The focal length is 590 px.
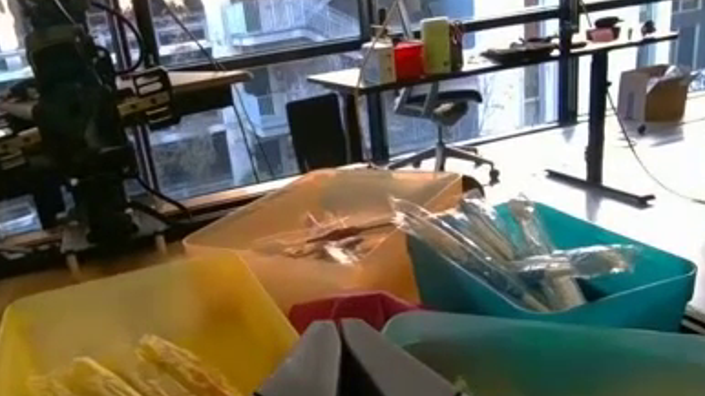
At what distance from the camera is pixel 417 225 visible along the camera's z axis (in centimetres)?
47.7

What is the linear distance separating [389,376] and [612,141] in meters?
4.283

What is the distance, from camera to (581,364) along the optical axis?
33.5 cm

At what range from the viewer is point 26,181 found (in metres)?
0.992

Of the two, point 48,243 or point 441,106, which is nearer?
point 48,243

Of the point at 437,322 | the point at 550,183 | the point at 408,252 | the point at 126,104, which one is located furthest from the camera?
the point at 550,183

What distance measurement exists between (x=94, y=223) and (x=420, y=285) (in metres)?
0.421

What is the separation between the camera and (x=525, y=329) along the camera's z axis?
344 millimetres

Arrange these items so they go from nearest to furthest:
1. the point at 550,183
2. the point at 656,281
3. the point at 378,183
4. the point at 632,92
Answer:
the point at 656,281, the point at 378,183, the point at 550,183, the point at 632,92

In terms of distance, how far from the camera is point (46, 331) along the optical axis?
0.439m

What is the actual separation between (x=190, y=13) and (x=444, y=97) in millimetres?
1591

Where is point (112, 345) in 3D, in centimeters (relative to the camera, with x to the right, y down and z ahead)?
(-19.7, 12.1, 46.1)

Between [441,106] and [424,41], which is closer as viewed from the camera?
[424,41]

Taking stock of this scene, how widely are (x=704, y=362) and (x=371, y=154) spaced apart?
354.3cm

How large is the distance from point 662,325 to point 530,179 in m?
3.344

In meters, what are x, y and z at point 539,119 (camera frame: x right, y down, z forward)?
(1.266, -0.529, 4.265)

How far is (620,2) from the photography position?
172.96 inches

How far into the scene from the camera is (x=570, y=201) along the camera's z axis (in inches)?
124.68

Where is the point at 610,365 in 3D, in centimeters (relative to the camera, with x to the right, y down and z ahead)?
(13.9, 9.1, 32.9)

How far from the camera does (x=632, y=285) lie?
0.416m

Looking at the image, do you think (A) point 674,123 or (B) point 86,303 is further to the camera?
(A) point 674,123

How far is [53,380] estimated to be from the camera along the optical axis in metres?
0.419

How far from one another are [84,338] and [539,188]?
3.232 m
